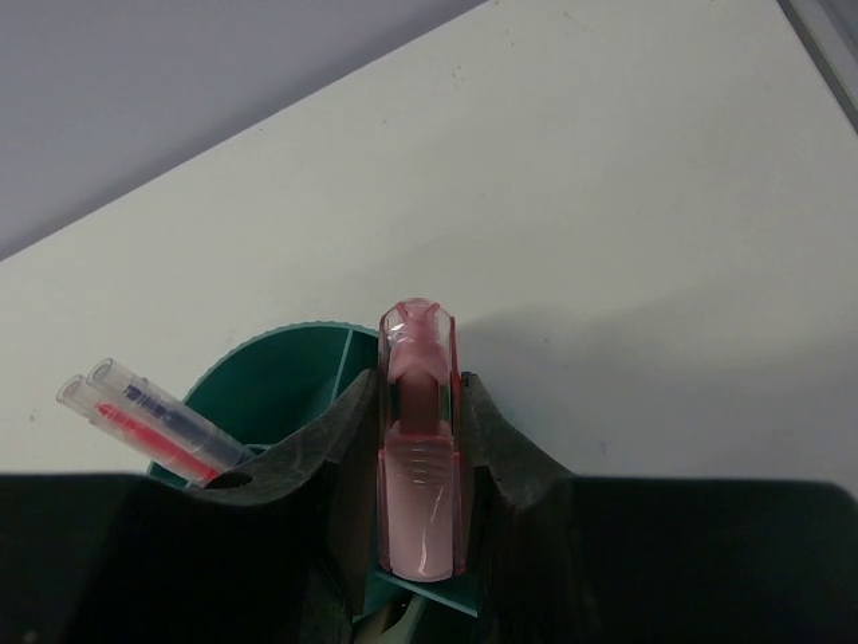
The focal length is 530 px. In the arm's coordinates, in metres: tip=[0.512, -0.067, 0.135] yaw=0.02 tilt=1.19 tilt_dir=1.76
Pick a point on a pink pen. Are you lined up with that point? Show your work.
Pink pen: pixel (421, 549)
Spot straight below the gripper: (420, 385)
Gap right in the image ≈ -0.002 m
Gap up in the image ≈ -0.043 m
Image right, in the arm's axes = (cos(yaw), sin(yaw)) = (cos(0.02), sin(0.02)) = (1.000, 0.020)
Image up, in the arm's axes = (-sin(yaw), cos(yaw)) = (-0.020, 1.000)
Move = gap right × image right + gap up × image up = -0.002 × (1.000, 0.020) + (-0.043) × (-0.020, 1.000) = (-0.001, -0.043) m
Goal = tip + move = (0.512, -0.067) + (-0.001, -0.043) = (0.511, -0.110) m
Distance to move = √((-0.001)² + (-0.043)²) = 0.043 m
Lined up (within 0.02 m)? 0.043 ≥ 0.02, so no
